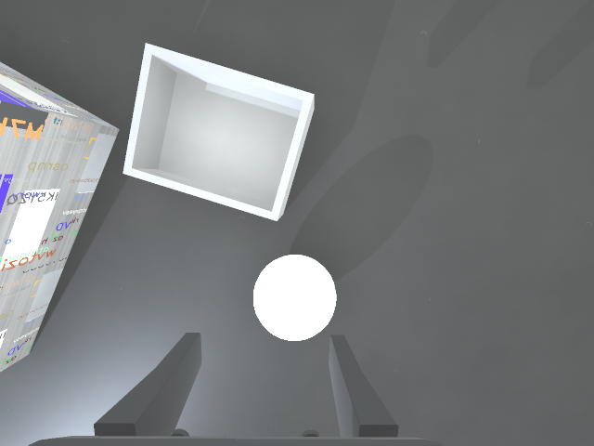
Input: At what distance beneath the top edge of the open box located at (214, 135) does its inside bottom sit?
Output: 1.2in
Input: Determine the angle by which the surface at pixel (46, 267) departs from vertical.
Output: 0°
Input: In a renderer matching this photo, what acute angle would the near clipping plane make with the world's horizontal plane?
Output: 11°
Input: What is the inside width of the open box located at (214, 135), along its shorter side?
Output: 2.7in
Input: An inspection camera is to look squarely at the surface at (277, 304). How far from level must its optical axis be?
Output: 68°
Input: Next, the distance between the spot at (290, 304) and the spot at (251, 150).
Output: 4.3in
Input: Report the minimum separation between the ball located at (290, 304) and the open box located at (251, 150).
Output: 1.0in
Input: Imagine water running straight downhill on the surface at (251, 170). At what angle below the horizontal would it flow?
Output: 0°
